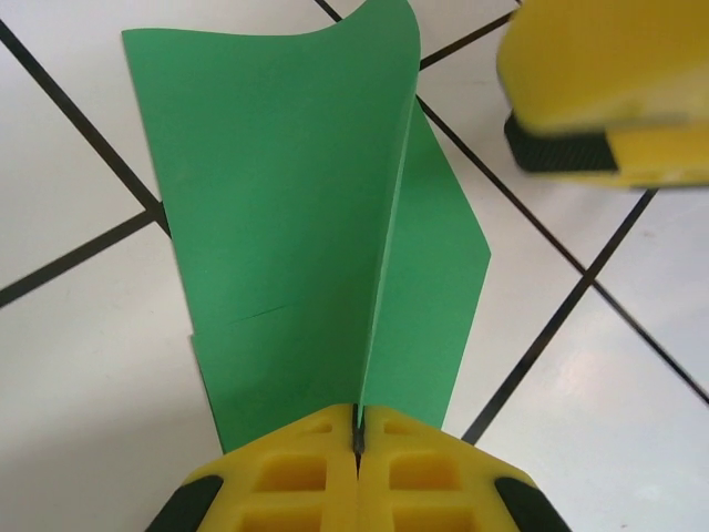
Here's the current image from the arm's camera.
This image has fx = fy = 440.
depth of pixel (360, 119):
0.148 meters
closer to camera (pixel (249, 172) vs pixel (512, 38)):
pixel (512, 38)
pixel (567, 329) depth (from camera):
0.142 meters
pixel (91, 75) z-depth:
0.125 meters
